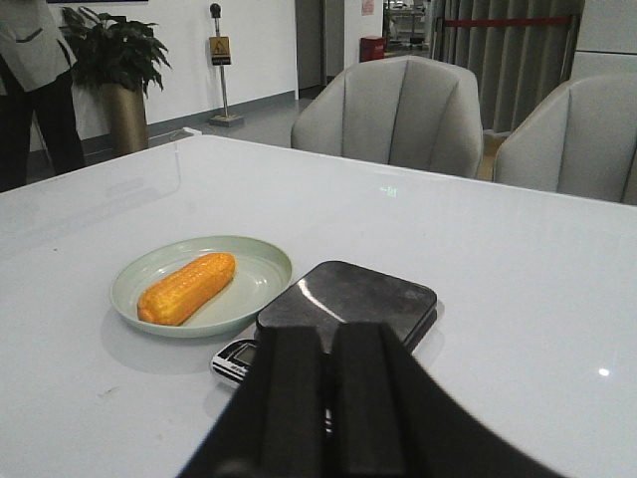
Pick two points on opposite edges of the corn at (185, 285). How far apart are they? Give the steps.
Physical size ≈ 4.5 cm
Edge pixels: (174, 272), (201, 305)
Size in the image = √((201 − 174)² + (305 − 272)²) = 43 px
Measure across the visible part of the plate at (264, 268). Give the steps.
Physical size ≈ 19.0 cm
Edge pixels: (114, 304), (291, 269)
Size in the image = √((291 − 114)² + (304 − 269)²) = 180 px
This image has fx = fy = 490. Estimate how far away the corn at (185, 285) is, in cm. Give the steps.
Depth = focal length × physical size ÷ size in the image = 490 × 4.5 ÷ 43 = 51.3 cm
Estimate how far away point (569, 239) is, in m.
0.66
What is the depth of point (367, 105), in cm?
125.1
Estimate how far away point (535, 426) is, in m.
0.38
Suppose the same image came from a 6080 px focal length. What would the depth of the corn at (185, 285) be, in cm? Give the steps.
Depth = focal length × physical size ÷ size in the image = 6080 × 4.5 ÷ 43 = 636.3 cm
